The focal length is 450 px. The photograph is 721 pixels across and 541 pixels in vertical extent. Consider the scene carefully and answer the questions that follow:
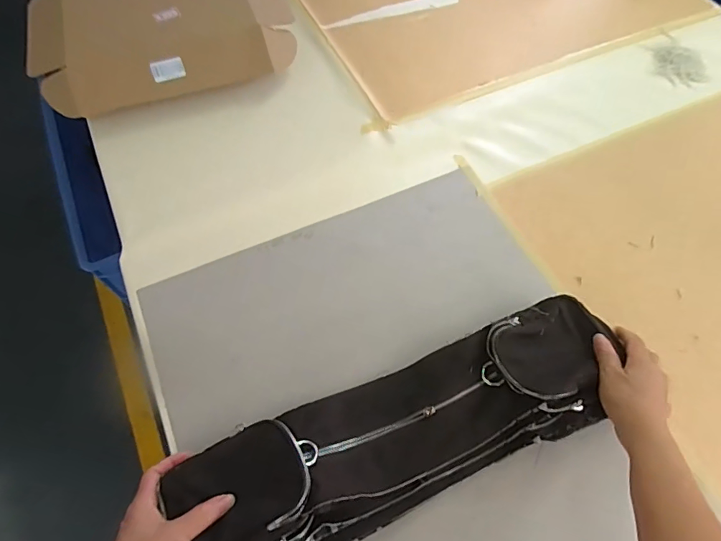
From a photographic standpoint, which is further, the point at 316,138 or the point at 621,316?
the point at 316,138

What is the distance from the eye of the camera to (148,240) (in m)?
0.63

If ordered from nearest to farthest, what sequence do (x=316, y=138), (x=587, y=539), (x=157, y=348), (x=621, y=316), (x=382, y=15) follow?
1. (x=587, y=539)
2. (x=157, y=348)
3. (x=621, y=316)
4. (x=316, y=138)
5. (x=382, y=15)

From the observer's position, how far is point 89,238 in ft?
3.27

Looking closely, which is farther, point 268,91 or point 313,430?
point 268,91

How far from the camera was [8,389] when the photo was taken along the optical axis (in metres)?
1.55

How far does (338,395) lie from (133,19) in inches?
25.43

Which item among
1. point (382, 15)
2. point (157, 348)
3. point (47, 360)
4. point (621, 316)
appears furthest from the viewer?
point (47, 360)

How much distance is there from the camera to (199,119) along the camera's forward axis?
70.5 centimetres

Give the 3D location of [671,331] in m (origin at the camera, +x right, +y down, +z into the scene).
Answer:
(0.416, 0.081, 0.622)

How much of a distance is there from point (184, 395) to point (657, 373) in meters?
0.53

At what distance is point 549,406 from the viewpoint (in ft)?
1.66

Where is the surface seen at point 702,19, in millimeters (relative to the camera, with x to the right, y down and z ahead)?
(664, -489, 884)

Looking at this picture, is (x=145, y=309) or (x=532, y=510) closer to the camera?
(x=532, y=510)

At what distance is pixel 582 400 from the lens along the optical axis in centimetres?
51.8

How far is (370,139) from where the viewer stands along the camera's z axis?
738mm

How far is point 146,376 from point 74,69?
0.47m

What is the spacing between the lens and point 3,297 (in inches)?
60.75

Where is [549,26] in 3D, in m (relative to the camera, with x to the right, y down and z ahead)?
(0.358, -0.466, 0.860)

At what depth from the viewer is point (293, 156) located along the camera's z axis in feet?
2.37

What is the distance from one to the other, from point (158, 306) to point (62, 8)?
0.50m

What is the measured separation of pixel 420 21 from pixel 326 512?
0.84m

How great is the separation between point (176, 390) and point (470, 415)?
1.139 feet
